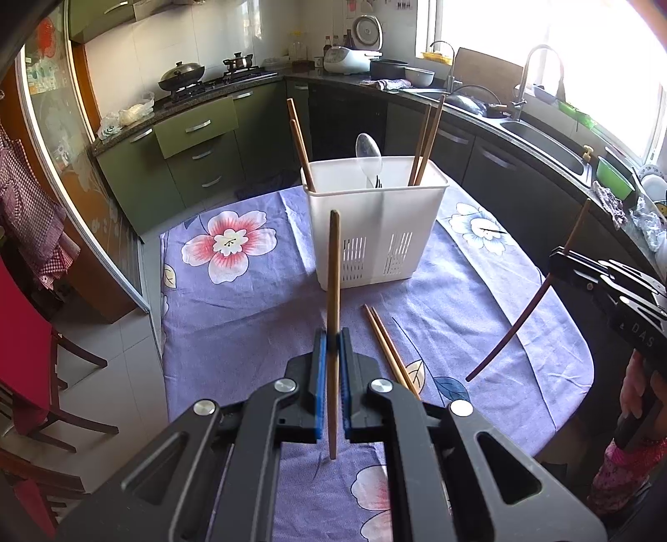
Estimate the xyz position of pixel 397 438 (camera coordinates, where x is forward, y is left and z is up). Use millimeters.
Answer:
(56, -18, -44)

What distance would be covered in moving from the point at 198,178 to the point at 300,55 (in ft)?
4.411

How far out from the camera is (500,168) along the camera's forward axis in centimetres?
61.8

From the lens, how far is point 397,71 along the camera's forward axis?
0.923 m

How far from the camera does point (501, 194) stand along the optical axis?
664 mm

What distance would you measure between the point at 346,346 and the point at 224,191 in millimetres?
1812

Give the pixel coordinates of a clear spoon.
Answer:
[369,156]

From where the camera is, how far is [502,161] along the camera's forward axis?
592 millimetres

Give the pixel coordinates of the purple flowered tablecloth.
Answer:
(259, 300)

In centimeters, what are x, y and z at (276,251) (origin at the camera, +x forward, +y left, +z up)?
(38.6, 8.4, 3.3)

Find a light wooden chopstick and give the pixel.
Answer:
(333, 267)

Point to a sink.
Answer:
[542,141]

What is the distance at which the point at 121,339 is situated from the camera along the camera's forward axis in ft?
3.310

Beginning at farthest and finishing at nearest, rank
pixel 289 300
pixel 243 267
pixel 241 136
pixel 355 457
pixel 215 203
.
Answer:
1. pixel 215 203
2. pixel 241 136
3. pixel 243 267
4. pixel 289 300
5. pixel 355 457

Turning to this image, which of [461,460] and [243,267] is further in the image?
[243,267]

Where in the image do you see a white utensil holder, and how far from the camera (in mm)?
[375, 225], 253 mm

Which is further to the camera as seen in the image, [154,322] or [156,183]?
[156,183]

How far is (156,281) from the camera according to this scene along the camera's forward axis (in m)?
1.251

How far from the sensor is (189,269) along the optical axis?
368mm

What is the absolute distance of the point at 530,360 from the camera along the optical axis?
0.256 meters

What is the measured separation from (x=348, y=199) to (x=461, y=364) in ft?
0.755

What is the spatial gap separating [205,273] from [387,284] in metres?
0.272
